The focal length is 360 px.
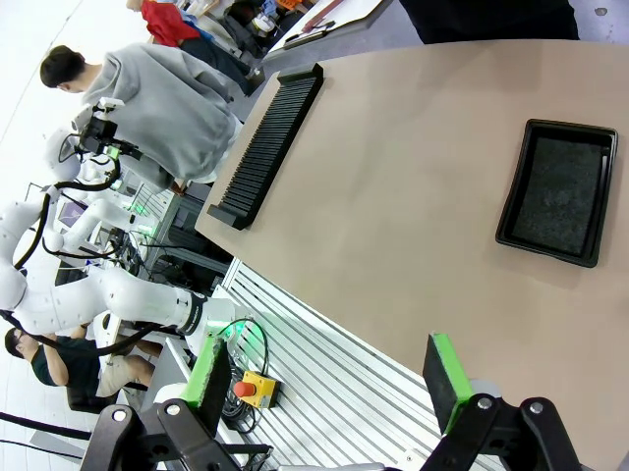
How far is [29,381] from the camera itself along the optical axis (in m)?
2.394

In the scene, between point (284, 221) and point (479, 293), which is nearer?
point (479, 293)

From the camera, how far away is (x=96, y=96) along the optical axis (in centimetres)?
104.9

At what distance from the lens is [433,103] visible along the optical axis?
588 mm

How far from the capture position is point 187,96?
1222 mm

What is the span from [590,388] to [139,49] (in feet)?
4.969

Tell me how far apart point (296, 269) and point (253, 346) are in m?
0.368

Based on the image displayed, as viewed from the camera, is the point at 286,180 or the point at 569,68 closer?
the point at 569,68

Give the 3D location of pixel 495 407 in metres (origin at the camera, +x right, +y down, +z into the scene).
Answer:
(0.052, 0.048, 0.085)

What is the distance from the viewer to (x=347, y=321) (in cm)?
56.4

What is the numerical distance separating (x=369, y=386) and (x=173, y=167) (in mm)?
1192

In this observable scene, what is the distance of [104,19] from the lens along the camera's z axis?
3338 mm

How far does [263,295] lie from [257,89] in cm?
299.6

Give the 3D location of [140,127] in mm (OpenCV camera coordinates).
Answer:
(-665, -438, 1180)

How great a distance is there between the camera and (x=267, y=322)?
0.934 metres

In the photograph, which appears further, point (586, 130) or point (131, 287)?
point (131, 287)

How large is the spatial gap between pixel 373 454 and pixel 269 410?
325mm

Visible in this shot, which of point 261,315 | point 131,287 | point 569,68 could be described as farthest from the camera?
point 261,315

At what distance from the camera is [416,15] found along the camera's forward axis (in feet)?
2.015

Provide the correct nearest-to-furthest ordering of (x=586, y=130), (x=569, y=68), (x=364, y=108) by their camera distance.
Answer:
(x=586, y=130) < (x=569, y=68) < (x=364, y=108)

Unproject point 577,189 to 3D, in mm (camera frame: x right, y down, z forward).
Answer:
(332, -67, 358)

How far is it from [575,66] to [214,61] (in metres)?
3.279

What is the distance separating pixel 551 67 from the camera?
0.431 m
